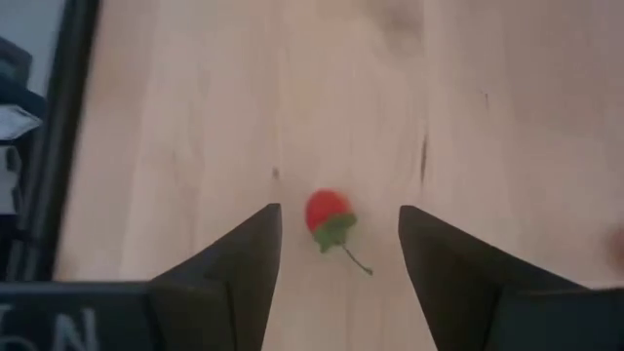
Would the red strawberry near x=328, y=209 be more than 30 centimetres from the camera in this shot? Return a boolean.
False

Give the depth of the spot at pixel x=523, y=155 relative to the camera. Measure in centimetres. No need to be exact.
18 centimetres.

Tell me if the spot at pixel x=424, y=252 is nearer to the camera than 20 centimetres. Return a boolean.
True

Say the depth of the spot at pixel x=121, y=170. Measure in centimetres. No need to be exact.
21 centimetres.

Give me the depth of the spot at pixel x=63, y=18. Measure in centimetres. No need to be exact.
23 centimetres.

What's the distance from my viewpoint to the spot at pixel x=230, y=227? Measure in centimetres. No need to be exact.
19 centimetres.

